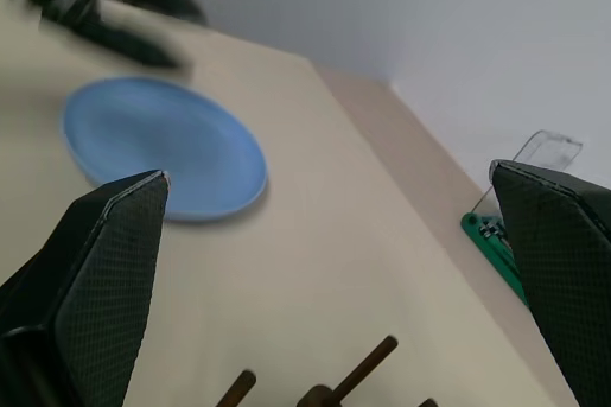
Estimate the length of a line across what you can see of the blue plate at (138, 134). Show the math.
Actual size ~ 19.2 cm
Endpoints: (67, 100), (260, 193)
Apparent size = sqrt((260 - 67)**2 + (193 - 100)**2) = 214 px
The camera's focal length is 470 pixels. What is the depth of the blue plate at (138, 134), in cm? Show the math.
Depth = focal length * actual size / apparent size = 470 * 19.2 / 214 = 42.2 cm
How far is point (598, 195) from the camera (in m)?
0.074
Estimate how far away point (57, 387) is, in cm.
6.0
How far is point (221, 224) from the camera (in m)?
0.409
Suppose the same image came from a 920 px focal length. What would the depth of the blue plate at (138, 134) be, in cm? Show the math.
Depth = focal length * actual size / apparent size = 920 * 19.2 / 214 = 82.5 cm
